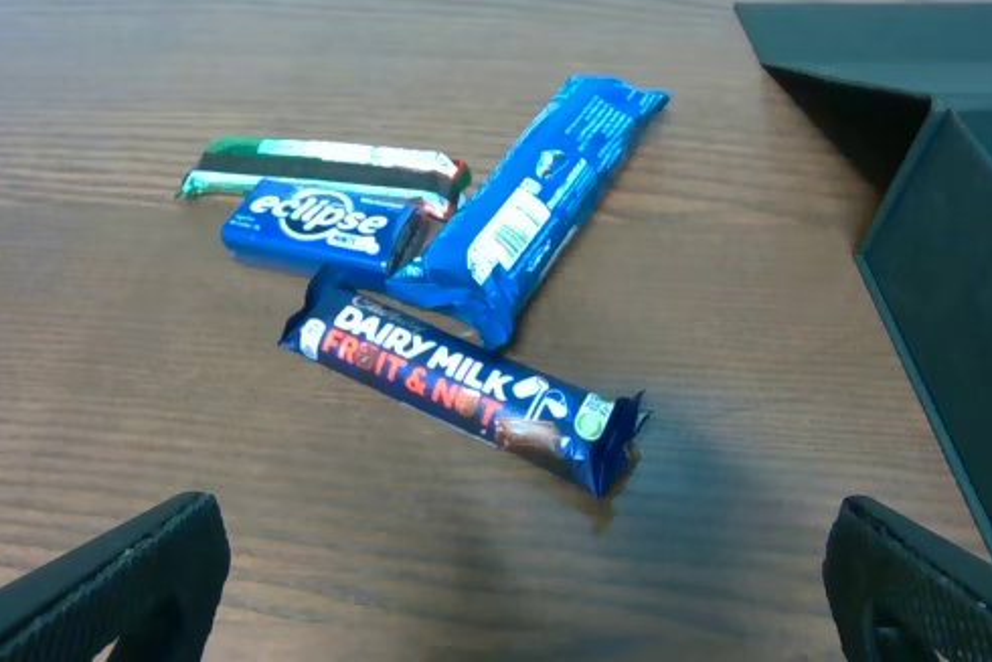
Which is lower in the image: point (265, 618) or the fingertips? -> point (265, 618)
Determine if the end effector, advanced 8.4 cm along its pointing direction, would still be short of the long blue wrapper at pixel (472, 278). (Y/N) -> Y
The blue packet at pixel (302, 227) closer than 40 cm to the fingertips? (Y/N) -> Y
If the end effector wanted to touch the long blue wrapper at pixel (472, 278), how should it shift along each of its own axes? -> 1.7 cm left, 2.7 cm down and 14.8 cm forward
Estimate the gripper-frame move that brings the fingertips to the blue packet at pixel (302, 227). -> 9.3 cm left, 2.4 cm down and 19.4 cm forward
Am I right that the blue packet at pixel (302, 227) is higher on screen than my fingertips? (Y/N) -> Y
